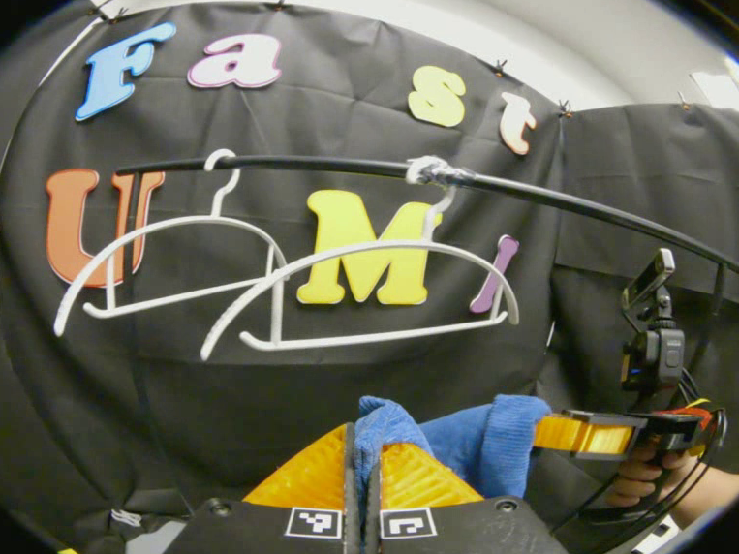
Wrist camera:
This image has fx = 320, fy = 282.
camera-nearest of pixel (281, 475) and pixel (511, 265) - Pixel (281, 475).
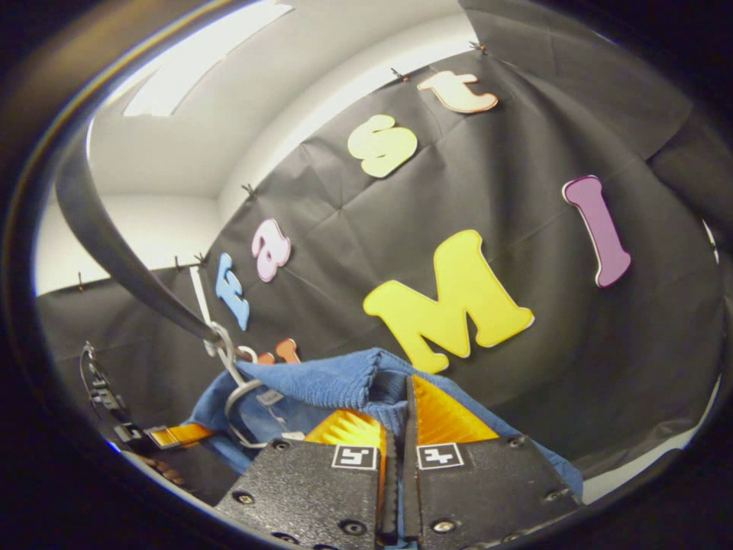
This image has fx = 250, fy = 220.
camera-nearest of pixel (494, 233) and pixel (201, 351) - Pixel (494, 233).
